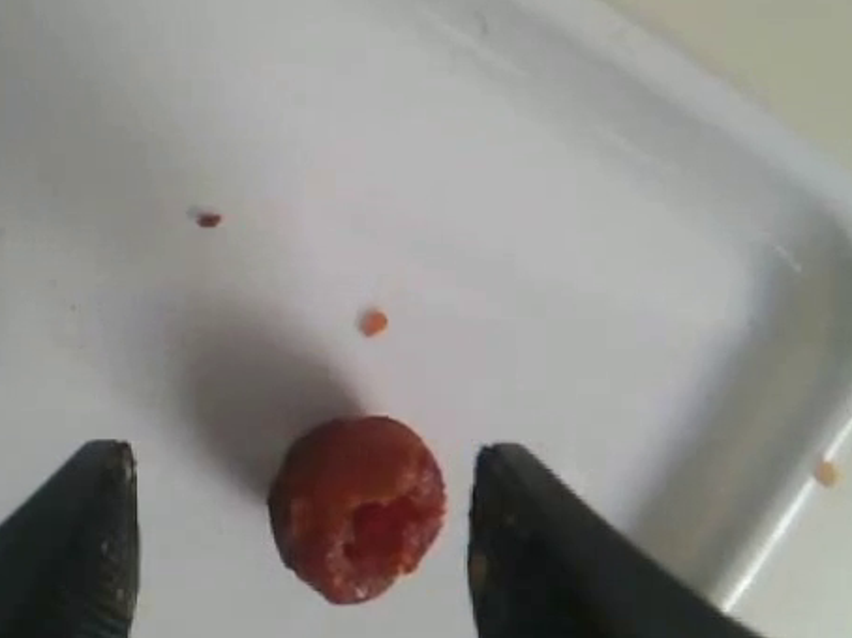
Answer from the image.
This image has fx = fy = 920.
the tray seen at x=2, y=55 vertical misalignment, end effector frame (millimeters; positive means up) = 50
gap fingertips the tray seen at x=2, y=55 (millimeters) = 83
